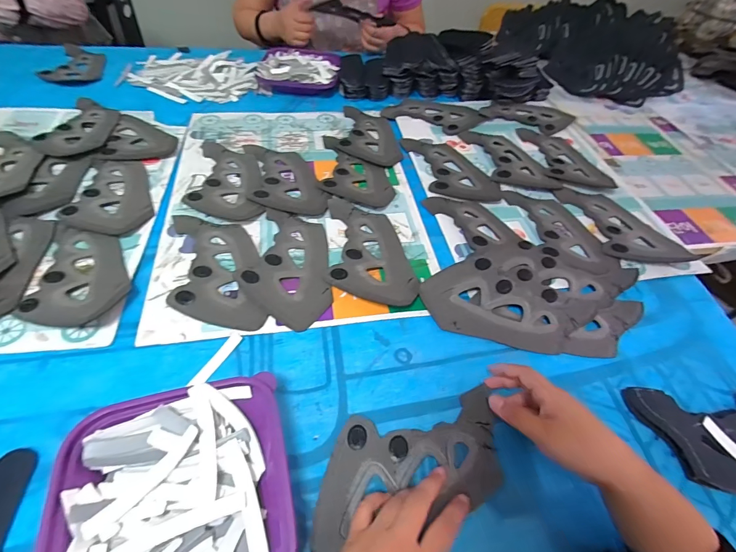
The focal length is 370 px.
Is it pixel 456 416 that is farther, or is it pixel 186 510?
pixel 456 416

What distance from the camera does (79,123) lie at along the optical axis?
2.293ft

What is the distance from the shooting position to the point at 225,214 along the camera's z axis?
1.847 ft

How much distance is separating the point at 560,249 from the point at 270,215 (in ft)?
1.488

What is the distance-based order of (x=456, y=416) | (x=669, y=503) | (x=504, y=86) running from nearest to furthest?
1. (x=669, y=503)
2. (x=456, y=416)
3. (x=504, y=86)

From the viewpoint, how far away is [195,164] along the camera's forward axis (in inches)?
25.42

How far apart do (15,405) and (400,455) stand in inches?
15.52

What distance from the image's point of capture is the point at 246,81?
85.5 centimetres

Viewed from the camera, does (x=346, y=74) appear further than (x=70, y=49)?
No

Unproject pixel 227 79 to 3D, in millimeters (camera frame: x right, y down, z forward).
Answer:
(-326, -456, 852)

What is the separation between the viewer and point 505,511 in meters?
0.341

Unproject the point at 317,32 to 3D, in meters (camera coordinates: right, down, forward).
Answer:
(-0.151, -0.723, 1.088)

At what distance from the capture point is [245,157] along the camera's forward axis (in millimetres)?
666

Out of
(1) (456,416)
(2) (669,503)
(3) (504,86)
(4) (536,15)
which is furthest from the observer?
(4) (536,15)

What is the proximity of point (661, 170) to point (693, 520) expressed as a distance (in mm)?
728

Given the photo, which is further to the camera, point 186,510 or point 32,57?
point 32,57

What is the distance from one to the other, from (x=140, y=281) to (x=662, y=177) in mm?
967

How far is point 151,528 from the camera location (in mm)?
300

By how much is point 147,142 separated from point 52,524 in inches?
24.34

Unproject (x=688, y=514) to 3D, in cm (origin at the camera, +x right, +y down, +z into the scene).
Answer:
(25.5, 19.0, 29.2)

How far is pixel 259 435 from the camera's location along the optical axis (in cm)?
35.1

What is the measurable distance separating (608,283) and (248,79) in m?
0.850

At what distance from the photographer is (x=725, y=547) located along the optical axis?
283 millimetres
